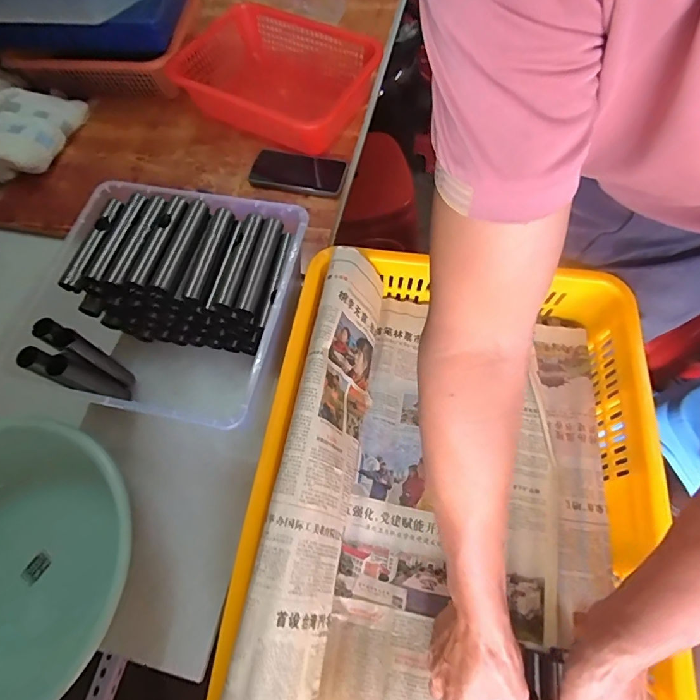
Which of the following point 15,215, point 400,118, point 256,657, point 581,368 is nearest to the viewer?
point 256,657

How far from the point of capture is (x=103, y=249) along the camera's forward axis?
0.55m

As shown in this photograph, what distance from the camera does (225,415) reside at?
603mm

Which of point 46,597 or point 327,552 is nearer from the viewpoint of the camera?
point 327,552

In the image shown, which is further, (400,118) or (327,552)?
(400,118)

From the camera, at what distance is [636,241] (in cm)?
50.8

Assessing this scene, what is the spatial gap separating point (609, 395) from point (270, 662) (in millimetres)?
485

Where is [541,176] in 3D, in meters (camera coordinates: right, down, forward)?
(0.094, -0.086, 0.209)

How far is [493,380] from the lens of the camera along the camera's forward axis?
292 millimetres

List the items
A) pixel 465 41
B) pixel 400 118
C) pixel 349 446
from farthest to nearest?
pixel 400 118 → pixel 349 446 → pixel 465 41

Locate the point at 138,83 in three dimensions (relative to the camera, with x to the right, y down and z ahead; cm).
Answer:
(-39.3, -49.5, 78.1)

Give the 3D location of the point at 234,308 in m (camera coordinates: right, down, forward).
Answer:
(-0.142, -0.051, 0.522)

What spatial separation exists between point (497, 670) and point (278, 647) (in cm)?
18.6

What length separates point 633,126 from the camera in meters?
0.24

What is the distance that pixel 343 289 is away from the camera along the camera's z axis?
52.6 cm

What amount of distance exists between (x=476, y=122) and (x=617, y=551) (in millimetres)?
512

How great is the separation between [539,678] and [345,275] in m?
0.48

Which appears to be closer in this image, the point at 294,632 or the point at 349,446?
the point at 294,632

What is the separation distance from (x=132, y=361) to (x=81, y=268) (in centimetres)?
14.9

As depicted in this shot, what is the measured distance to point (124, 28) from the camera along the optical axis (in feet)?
2.35

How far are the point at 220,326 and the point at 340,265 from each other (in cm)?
18.0

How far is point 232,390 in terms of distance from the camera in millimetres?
612

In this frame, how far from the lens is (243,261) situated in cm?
54.8
